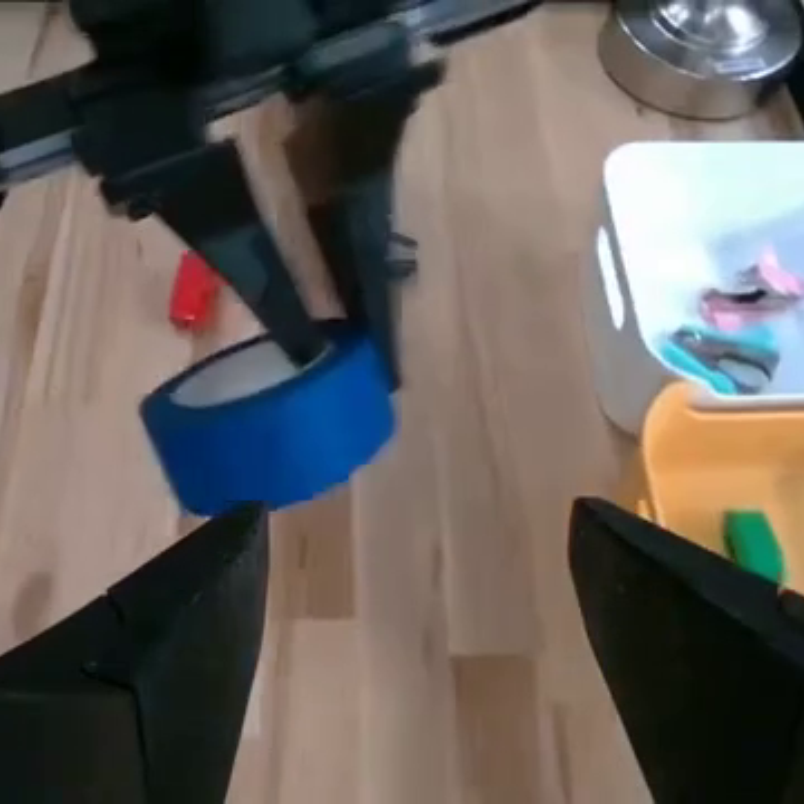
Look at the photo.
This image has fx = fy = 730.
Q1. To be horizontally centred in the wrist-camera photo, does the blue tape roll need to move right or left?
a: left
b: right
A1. b

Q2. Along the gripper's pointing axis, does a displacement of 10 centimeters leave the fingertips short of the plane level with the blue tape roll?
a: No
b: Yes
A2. a

